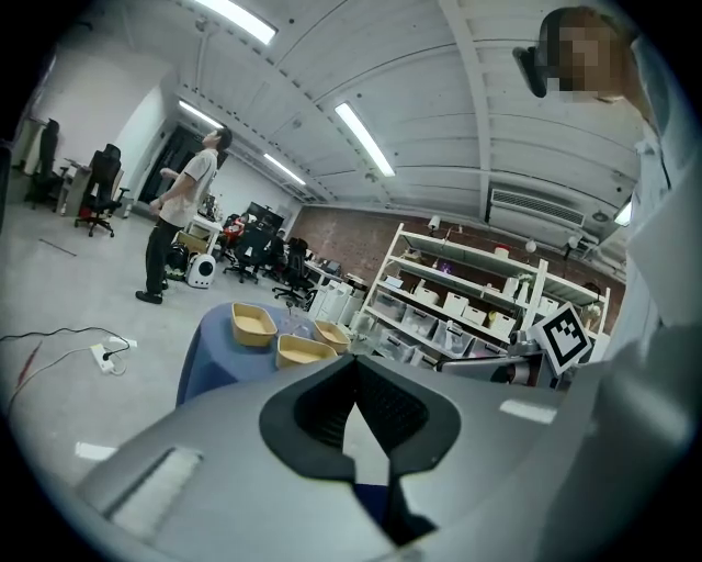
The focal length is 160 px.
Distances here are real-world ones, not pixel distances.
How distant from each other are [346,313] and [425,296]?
135.3 cm

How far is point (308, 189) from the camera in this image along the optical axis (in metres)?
4.572

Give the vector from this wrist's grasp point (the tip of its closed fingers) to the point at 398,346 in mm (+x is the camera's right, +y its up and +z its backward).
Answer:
(526, -769, -1729)

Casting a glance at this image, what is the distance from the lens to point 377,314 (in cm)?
227.0

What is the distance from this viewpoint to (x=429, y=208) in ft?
10.053

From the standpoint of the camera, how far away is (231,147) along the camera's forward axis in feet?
10.415

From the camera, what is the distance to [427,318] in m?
1.897

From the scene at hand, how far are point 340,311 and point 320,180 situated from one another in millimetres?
3492

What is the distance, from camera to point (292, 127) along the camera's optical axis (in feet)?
7.557

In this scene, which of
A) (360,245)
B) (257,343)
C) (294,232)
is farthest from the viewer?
(294,232)

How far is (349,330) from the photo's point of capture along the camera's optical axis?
7.998 feet

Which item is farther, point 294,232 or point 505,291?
point 294,232

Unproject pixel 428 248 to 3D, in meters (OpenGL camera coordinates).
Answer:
(1.186, 0.446, -2.484)

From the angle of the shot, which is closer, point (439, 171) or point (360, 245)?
point (439, 171)

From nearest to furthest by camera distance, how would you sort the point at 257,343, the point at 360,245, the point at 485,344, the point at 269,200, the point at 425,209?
1. the point at 257,343
2. the point at 485,344
3. the point at 425,209
4. the point at 360,245
5. the point at 269,200

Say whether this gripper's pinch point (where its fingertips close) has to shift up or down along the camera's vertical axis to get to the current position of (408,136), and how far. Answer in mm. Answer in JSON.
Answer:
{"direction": "up", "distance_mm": 1904}

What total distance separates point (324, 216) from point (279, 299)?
2.992 m

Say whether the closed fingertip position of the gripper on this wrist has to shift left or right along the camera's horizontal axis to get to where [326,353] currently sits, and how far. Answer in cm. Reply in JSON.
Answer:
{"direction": "left", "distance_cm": 8.9}

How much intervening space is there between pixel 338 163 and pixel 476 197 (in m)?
2.645

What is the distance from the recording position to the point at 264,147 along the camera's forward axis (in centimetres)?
293.2

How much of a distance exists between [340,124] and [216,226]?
2.331m

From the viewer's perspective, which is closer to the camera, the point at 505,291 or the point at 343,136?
the point at 505,291

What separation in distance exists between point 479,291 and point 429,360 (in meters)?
0.994

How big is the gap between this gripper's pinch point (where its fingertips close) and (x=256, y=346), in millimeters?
392

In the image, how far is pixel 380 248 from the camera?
3326 mm

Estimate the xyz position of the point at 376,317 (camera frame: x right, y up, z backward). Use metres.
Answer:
(0.415, -0.731, -2.889)

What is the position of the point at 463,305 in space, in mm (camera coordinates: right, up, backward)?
(1260, -333, -1690)
